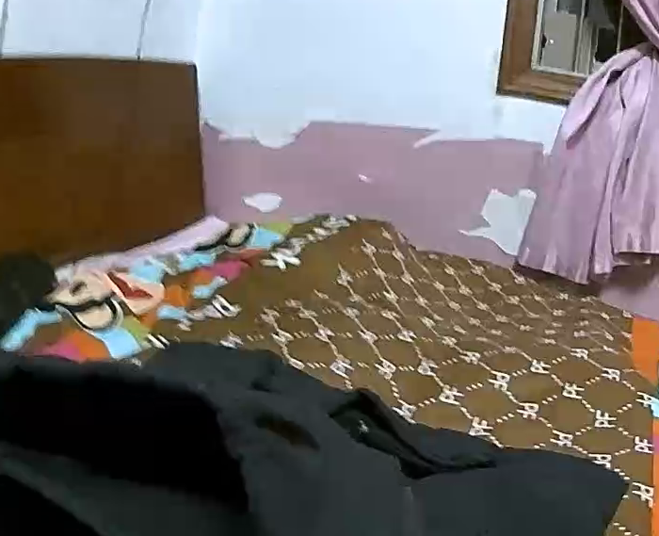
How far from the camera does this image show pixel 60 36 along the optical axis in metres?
1.222

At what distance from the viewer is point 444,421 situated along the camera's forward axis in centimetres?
68.5

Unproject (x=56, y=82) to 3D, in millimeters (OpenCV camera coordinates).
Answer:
(-617, -440, 1168)

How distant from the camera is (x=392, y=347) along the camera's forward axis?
84.6 centimetres

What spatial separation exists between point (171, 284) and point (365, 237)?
42.4cm

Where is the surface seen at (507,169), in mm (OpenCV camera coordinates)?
(438, -255, 1382)

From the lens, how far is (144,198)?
1498mm

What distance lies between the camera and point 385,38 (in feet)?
4.733

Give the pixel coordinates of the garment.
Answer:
(139, 446)

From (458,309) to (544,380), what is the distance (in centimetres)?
37.2

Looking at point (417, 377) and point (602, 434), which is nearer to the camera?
point (602, 434)

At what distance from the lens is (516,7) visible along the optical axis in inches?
50.44

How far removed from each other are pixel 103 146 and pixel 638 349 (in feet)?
4.200

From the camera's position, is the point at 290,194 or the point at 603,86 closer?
the point at 603,86

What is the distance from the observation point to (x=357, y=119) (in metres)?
1.528

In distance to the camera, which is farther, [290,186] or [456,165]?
[290,186]

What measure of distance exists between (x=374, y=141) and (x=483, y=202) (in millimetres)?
331

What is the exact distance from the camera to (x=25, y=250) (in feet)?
3.775
